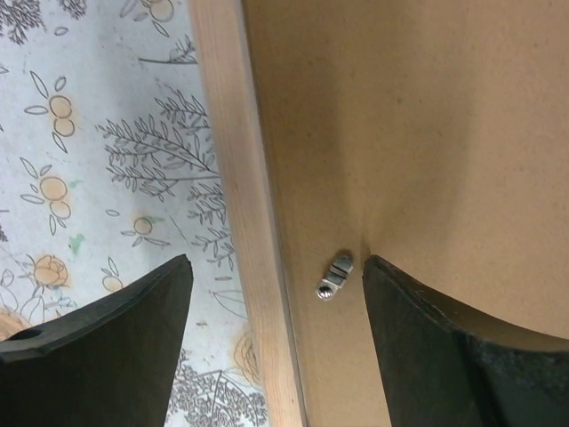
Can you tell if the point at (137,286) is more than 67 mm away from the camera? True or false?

true

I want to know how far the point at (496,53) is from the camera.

about 125 mm

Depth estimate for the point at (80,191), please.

about 167 mm

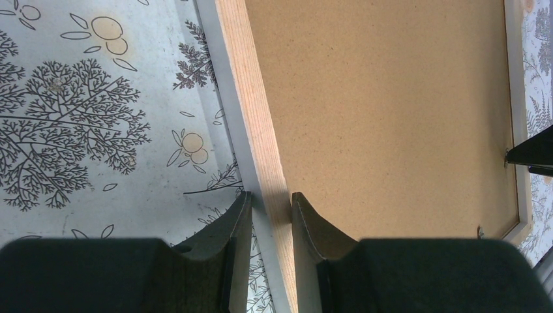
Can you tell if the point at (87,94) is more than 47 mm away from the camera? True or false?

true

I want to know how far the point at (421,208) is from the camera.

about 232 mm

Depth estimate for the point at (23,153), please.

about 105 mm

